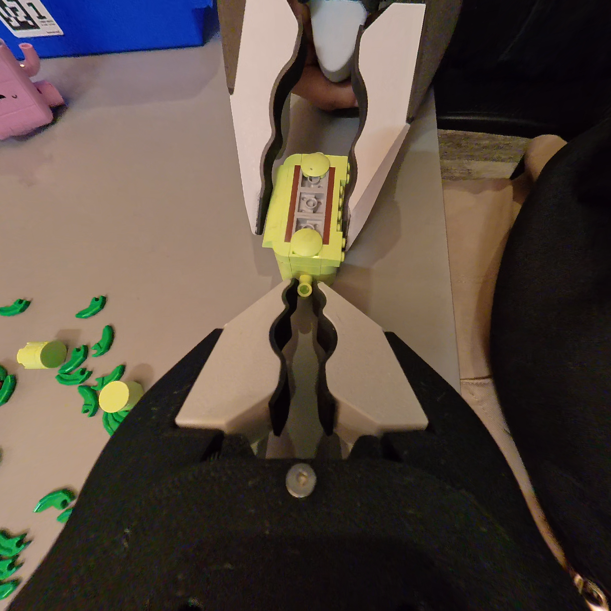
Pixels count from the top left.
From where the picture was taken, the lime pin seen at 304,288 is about 14.1 cm away.
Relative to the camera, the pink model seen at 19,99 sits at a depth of 18.6 cm.
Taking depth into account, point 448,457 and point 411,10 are 16.1 cm apart.
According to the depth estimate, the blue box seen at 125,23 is 21.1 cm from the camera.
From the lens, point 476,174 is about 97.8 cm away.
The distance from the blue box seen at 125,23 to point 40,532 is 35.7 cm.
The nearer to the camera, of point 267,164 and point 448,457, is point 448,457.
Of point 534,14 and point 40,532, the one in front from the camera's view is point 40,532.
